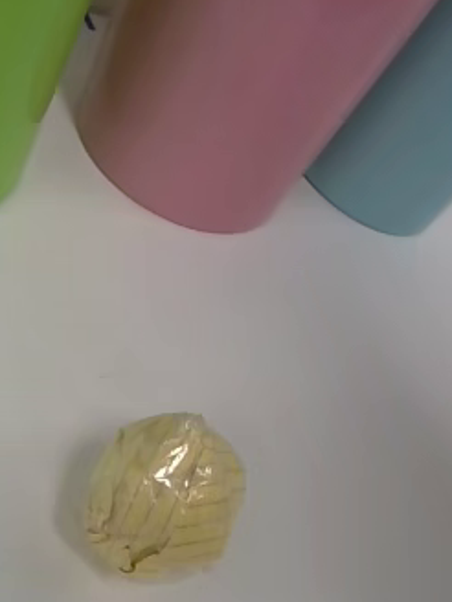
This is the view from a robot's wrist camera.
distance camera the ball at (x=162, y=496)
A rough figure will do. The ball at (x=162, y=496) sits about 271 mm away.
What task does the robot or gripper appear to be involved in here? It seems to be handling a tape-wrapped paper ball near some cup-like cylinders, though the exact goal isn't clear.
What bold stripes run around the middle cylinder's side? No stripes; its side is plain.
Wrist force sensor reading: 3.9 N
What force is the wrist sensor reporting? The wrist sensor is reporting a force of 3.9 N.
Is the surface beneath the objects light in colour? Yes, the surface is white or pale grey.
